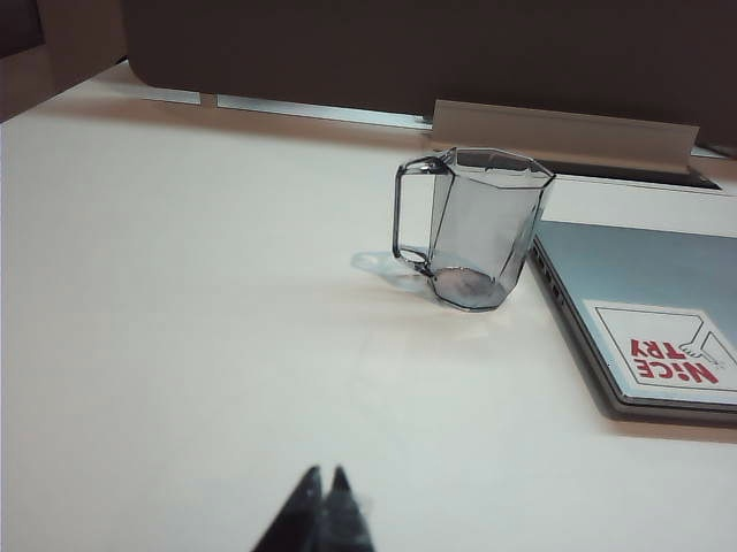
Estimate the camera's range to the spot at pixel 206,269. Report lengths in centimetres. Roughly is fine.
40cm.
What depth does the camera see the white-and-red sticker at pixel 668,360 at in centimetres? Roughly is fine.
About 33cm from the camera.
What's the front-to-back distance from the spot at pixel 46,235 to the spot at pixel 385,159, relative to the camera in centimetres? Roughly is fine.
Estimated 23cm.
